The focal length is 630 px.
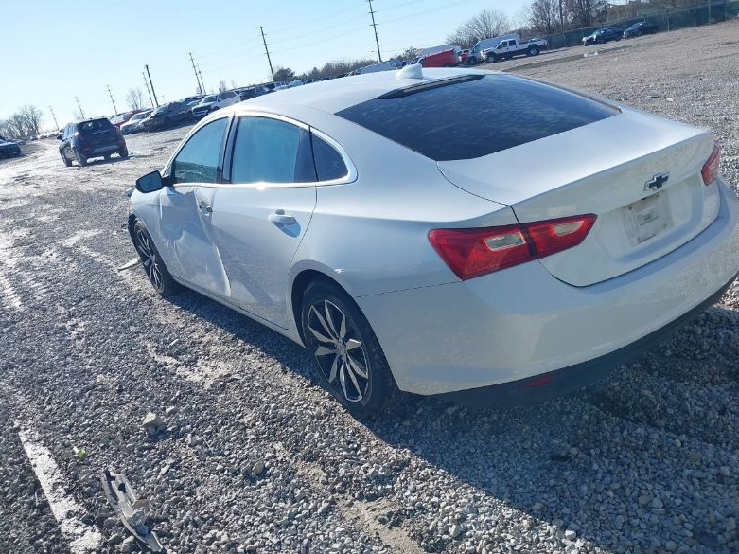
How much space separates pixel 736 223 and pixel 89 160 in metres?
29.4

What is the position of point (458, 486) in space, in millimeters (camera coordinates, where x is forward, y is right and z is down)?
(2826, 399, 937)

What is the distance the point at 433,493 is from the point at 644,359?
4.83ft

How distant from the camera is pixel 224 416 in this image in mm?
3804

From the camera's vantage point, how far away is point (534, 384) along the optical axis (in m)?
2.60

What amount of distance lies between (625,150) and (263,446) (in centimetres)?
234

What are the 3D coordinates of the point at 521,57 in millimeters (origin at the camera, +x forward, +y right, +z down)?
(54391, 13167, -18963)

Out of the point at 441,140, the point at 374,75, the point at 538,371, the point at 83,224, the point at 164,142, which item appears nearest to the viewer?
the point at 538,371

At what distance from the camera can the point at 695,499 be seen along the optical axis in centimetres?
245

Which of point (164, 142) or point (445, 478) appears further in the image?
point (164, 142)

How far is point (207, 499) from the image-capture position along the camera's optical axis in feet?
10.1

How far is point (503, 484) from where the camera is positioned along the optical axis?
9.09 ft

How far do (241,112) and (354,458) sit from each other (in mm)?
2473

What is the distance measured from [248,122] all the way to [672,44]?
35.1 metres

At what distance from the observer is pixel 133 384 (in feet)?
14.6

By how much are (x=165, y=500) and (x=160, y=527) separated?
19cm

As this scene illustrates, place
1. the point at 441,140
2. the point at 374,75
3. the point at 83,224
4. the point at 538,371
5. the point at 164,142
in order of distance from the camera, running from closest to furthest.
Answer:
1. the point at 538,371
2. the point at 441,140
3. the point at 374,75
4. the point at 83,224
5. the point at 164,142

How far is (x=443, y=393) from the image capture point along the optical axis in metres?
2.86

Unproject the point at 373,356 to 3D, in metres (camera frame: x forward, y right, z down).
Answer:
(3.11, 0.02, 0.39)

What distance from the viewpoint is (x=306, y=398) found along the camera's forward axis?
3.81 meters

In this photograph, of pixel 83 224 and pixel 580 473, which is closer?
pixel 580 473

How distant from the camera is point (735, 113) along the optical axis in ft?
31.4
